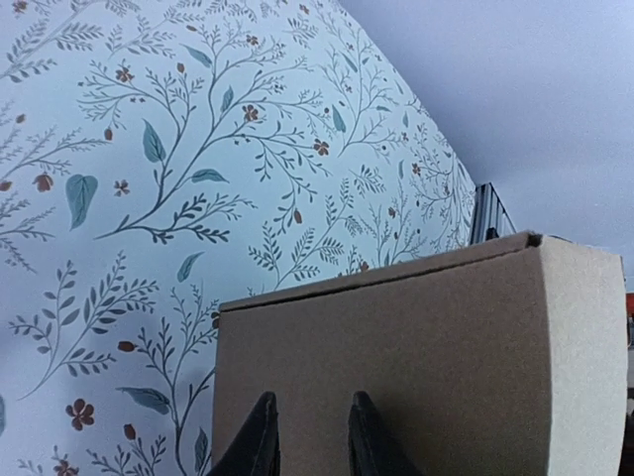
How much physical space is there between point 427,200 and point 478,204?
0.191 meters

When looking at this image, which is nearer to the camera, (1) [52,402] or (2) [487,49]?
(1) [52,402]

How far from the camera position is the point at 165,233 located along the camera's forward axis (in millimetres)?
194

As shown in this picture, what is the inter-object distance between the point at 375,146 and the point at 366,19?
0.263 m

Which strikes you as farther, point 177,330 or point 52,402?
point 177,330

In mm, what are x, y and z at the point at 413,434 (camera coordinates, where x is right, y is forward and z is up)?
(29, 84, -59)

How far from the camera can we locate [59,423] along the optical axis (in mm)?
123

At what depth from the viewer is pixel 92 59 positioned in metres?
0.180

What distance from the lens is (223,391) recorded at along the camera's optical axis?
0.176m

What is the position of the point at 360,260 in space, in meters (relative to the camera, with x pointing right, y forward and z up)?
(0.041, 0.298, -0.024)

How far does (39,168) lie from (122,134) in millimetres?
59

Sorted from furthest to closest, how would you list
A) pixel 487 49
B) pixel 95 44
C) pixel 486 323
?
pixel 487 49 → pixel 95 44 → pixel 486 323

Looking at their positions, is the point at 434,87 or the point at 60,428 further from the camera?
the point at 434,87

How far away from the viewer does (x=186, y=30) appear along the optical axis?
0.783 ft

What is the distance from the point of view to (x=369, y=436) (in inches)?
2.70

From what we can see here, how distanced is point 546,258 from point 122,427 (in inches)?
8.07

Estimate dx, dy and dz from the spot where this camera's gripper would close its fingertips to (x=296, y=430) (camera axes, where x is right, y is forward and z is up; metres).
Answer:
(-0.008, 0.032, -0.029)

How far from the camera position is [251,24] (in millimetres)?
291

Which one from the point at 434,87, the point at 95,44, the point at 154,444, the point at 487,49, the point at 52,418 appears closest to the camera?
the point at 52,418

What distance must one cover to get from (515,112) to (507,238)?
53.9cm

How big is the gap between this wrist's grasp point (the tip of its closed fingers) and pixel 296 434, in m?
0.045

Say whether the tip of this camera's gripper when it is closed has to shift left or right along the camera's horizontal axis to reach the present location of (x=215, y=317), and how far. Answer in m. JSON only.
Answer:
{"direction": "left", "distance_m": 0.062}

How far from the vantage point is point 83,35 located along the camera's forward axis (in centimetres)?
17.7

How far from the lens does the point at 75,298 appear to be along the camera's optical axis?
0.149 meters

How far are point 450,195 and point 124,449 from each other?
1.544 ft

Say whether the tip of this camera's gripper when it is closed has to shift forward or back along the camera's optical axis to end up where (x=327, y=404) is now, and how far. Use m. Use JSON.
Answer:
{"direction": "forward", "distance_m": 0.023}

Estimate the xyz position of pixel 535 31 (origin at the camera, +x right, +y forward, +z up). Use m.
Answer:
(0.334, 0.372, 0.304)
